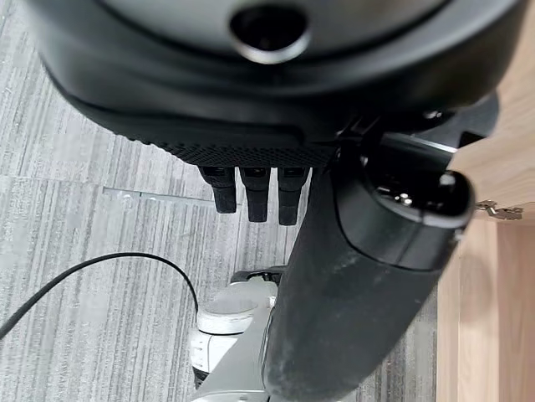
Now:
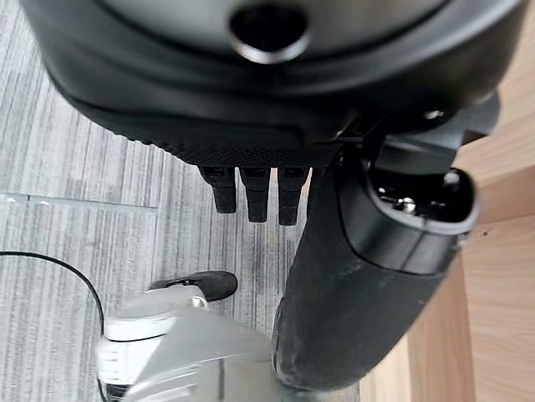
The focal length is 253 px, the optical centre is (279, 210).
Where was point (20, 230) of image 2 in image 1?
[134, 221]
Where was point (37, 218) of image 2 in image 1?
[146, 211]
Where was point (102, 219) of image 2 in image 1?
[196, 213]
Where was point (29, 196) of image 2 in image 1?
[141, 193]
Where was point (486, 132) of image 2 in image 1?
on the gripper
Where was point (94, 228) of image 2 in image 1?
[190, 221]
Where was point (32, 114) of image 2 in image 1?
hidden
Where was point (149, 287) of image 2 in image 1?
[232, 276]
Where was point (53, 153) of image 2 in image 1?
[158, 156]
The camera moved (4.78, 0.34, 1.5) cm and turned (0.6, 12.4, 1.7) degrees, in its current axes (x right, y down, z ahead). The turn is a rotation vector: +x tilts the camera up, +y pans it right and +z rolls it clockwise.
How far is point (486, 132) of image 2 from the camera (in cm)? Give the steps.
Match in image 1: it moves with the camera, so can't triangulate
Estimated depth ≈ 5.6 cm
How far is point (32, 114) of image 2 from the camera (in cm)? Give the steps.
Match in image 1: hidden, so can't triangulate
Estimated depth ≈ 52.6 cm
